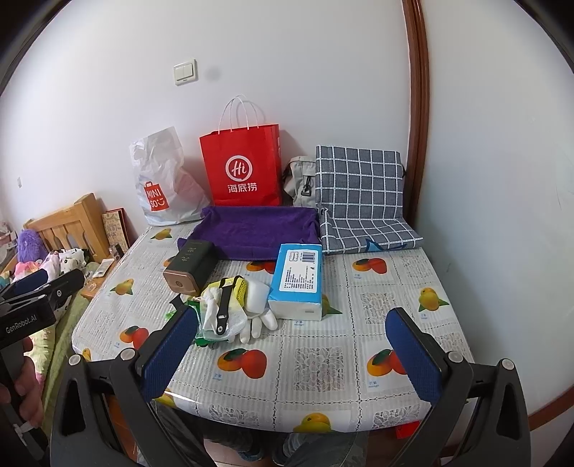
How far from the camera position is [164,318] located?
389 millimetres

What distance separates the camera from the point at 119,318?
375 mm

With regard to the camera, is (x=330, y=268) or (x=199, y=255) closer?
(x=199, y=255)

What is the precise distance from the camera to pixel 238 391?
0.915 ft

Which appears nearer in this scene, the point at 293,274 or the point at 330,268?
the point at 293,274

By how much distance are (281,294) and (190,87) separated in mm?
745

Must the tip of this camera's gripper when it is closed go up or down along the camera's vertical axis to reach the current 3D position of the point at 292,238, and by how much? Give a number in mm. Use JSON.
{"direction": "up", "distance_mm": 52}

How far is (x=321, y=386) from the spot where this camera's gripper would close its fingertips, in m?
0.24

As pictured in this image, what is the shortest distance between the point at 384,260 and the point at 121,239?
1133 mm

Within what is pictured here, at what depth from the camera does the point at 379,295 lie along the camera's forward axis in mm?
419

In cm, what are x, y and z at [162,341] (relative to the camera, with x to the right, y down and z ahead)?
(-5.3, 4.0, 7.3)

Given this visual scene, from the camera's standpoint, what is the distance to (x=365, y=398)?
25.9 centimetres

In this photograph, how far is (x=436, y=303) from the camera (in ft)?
1.25

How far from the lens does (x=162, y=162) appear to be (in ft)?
1.78

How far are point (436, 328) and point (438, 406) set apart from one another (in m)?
0.39

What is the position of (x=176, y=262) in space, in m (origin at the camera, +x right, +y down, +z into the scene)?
(-0.254, 0.039, 0.439)

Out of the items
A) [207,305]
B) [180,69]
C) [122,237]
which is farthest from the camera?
[122,237]

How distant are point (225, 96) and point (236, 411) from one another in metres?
0.84

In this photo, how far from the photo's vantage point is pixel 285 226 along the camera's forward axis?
636mm

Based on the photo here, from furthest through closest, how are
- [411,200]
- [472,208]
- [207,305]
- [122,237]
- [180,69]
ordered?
[122,237]
[411,200]
[180,69]
[472,208]
[207,305]

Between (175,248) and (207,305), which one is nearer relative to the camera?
(207,305)

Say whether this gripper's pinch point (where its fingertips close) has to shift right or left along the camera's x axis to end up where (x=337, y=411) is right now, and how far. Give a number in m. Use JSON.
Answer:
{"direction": "right", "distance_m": 0.065}

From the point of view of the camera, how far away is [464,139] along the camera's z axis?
0.41m

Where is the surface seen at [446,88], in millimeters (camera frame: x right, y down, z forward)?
(470, -474, 417)

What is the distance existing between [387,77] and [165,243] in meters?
0.92

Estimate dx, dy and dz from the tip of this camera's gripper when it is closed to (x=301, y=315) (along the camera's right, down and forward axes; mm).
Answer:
(16, 87, 245)

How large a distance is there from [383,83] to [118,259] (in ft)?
4.38
